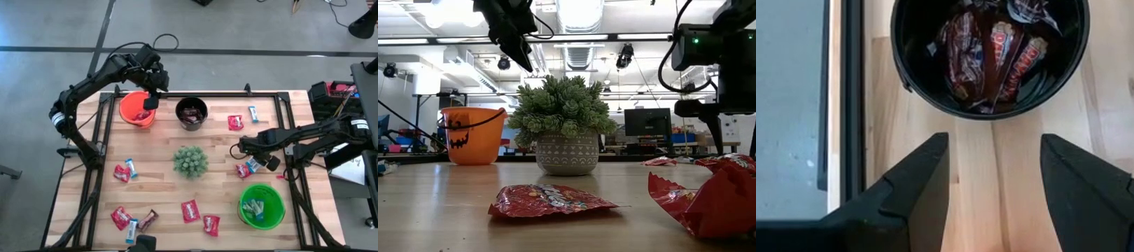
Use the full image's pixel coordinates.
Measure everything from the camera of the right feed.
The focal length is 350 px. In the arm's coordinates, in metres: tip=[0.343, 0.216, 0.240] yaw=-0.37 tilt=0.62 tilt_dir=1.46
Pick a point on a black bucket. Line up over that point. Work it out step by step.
Black bucket: pixel (988, 21)
Where the gripper would land: (1022, 167)
Error right in the image ≈ -0.024 m
Error up in the image ≈ 0.130 m
Image right, in the arm's axes = (cos(yaw), sin(yaw)) = (cos(-0.37), sin(-0.37)) = (0.932, -0.362)
Image up, in the arm's axes = (-sin(yaw), cos(yaw)) = (0.362, 0.932)
Move = error right · image right + error up · image up = -0.024 · (0.932, -0.362) + 0.130 · (0.362, 0.932) = (0.025, 0.130) m
New position = tip + move = (0.343, 0.216) + (0.025, 0.130) = (0.368, 0.346) m
Distance to move = √(0.025² + 0.130²) = 0.132 m
Lined up before the move (within 0.02 m)? 0.132 ≥ 0.02, so no
